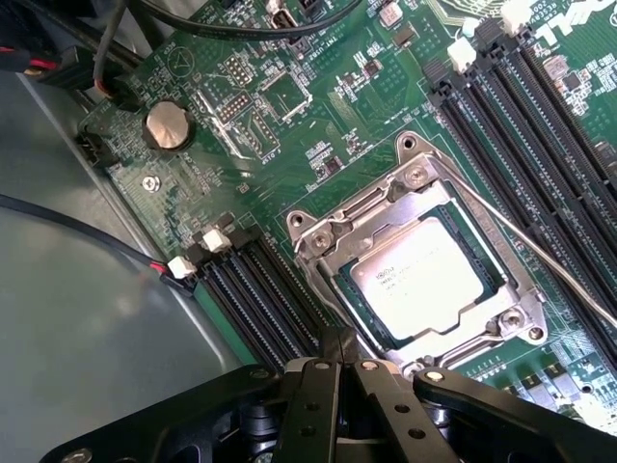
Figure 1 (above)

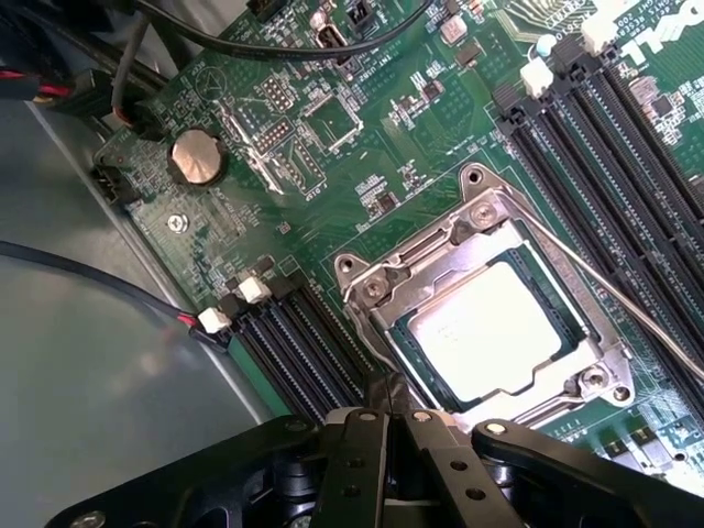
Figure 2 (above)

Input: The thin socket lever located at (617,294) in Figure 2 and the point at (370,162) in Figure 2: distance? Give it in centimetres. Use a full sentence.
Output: Measured in 3D, the distance from the thin socket lever located at (617,294) in Figure 2 to the point at (370,162) in Figure 2 is 9.0 centimeters.
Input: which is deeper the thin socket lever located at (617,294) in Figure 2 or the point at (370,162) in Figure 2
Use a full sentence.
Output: As for the thin socket lever located at (617,294) in Figure 2 and the point at (370,162) in Figure 2, the farther away is the point at (370,162) in Figure 2.
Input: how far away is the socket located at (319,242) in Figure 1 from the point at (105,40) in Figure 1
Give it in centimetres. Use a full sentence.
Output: The Euclidean distance from the point at (105,40) in Figure 1 to the socket located at (319,242) in Figure 1 measures 11.0 centimeters.
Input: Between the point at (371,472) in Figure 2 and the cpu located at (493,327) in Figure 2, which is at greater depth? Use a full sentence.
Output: Given the point at (371,472) in Figure 2 and the cpu located at (493,327) in Figure 2, the farther one from the lens is the cpu located at (493,327) in Figure 2.
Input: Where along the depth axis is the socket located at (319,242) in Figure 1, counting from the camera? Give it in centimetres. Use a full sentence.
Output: The estimated depth of the socket located at (319,242) in Figure 1 from the camera is 15.9 centimeters.
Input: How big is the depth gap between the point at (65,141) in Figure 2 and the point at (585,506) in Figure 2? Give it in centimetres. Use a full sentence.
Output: From the viewpoint, the point at (65,141) in Figure 2 is farther than the point at (585,506) in Figure 2 by approximately 9.1 centimeters.
